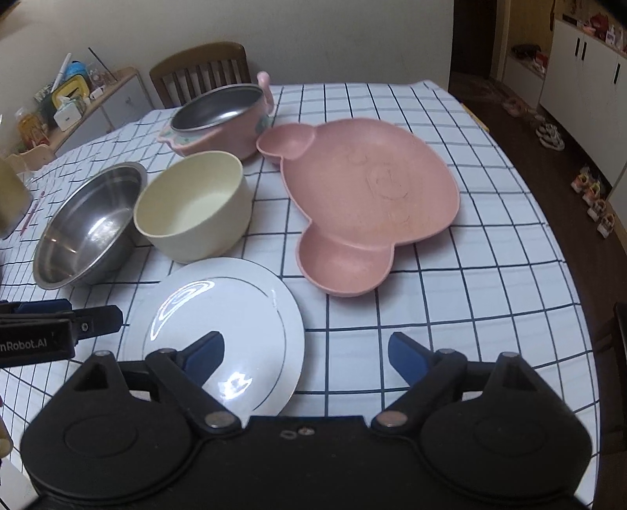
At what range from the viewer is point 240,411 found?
183 millimetres

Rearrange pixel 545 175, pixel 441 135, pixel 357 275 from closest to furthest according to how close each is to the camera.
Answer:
pixel 357 275
pixel 441 135
pixel 545 175

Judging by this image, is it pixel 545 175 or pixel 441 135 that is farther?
pixel 545 175

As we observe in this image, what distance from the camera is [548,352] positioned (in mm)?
169

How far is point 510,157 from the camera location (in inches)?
53.66

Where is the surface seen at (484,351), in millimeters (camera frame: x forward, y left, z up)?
(183, -131, -63)

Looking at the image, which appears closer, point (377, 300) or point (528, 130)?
point (377, 300)

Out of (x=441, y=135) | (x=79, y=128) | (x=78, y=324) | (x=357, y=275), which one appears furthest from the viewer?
(x=79, y=128)

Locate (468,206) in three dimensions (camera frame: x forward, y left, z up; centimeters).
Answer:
(26.0, -16.1, 6.2)

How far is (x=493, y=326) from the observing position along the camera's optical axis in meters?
0.19

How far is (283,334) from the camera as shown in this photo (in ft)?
0.69

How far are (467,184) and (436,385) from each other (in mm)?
277

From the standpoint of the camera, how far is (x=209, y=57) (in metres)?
0.82

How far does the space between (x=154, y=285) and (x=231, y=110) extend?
250 mm

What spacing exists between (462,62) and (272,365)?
303.7cm

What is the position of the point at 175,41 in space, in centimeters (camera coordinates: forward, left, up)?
(78.6, 51.5, 87.2)

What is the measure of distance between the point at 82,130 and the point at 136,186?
2.322ft

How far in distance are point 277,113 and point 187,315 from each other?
33.2 cm

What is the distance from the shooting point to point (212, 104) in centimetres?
33.9

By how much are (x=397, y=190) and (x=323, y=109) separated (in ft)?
0.69

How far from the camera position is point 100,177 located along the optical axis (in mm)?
306

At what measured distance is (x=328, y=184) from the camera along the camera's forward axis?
0.29 metres

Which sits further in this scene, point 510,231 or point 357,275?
point 510,231
